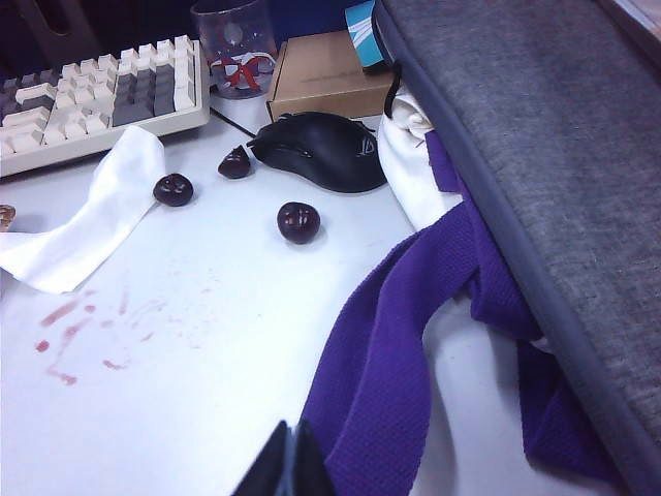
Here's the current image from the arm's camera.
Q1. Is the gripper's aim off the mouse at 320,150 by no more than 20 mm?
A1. nope

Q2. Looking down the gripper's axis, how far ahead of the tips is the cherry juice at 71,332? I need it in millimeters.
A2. Only counting the approach direction, the cherry juice at 71,332 is forward of the fingertip plane by 153 mm.

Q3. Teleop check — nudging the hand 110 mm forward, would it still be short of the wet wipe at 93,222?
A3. yep

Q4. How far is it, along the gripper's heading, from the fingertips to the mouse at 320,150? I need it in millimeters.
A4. Counting only the direction the gripper points, the mouse at 320,150 is ahead of the jaw tips by 280 mm.

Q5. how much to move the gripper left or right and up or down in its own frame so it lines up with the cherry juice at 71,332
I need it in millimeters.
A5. The sideways and vertical offset from the gripper's axis to the cherry juice at 71,332 is 156 mm to the left and 113 mm down.

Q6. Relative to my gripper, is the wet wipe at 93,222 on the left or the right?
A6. Relative to the gripper, the wet wipe at 93,222 is on the left.

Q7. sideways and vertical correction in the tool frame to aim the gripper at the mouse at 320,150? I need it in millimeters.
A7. The in-plane displacement from the gripper axis to the mouse at 320,150 amounts to 9 mm to the left and 42 mm down.

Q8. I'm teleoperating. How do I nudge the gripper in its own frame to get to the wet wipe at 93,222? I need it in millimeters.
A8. In the end effector's own frame, reaching the wet wipe at 93,222 takes a move of 180 mm to the left, 89 mm down and 247 mm forward.

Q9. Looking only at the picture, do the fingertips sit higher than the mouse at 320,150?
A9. Nope.

